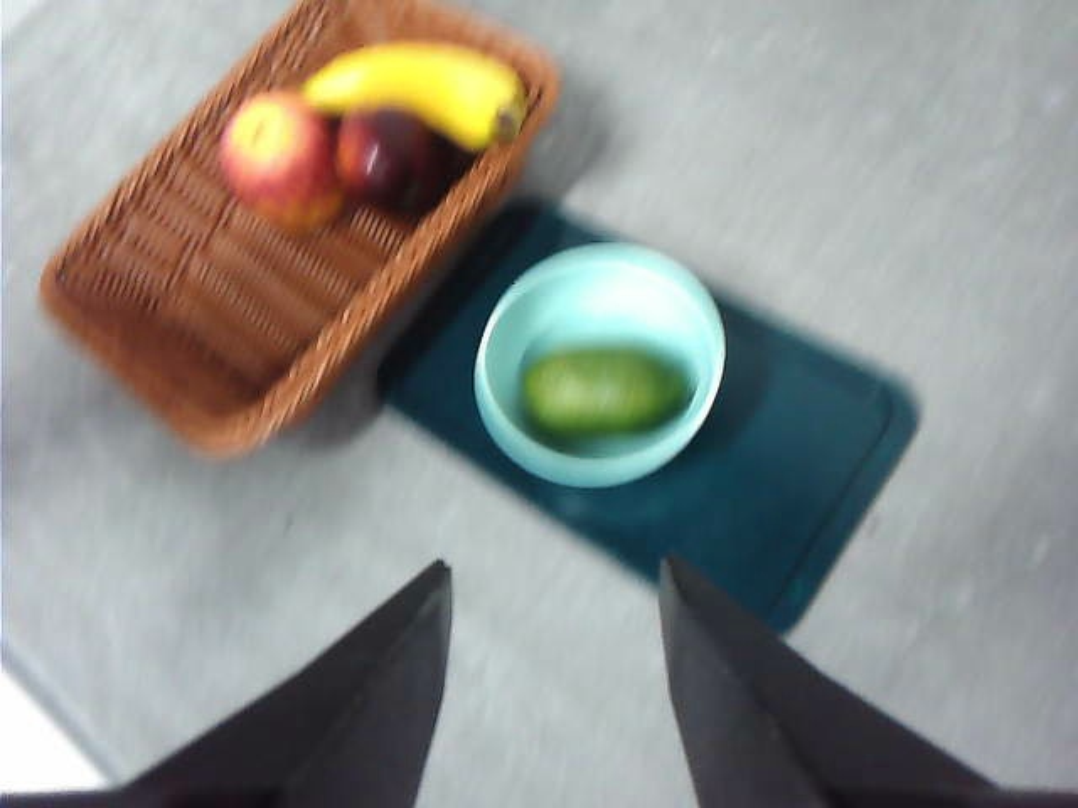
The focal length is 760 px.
1. Find the distance between the avocado at column 602, row 391 and the camera. Roughly is fine.
14 inches
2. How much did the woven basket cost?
I can't tell from the photo how much the basket cost.
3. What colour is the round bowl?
The round bowl is a light turquoise.
4. Report the longest visible dimension of the avocado at column 602, row 391. Roughly is fine.
3 inches
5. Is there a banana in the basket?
Yes, there is a banana in the basket.
6. For a 0.8 inches opening, is the avocado at column 602, row 391 narrow enough? Return a boolean.
false
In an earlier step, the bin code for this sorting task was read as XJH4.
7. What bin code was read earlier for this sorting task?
The bin code read earlier was XJH4.
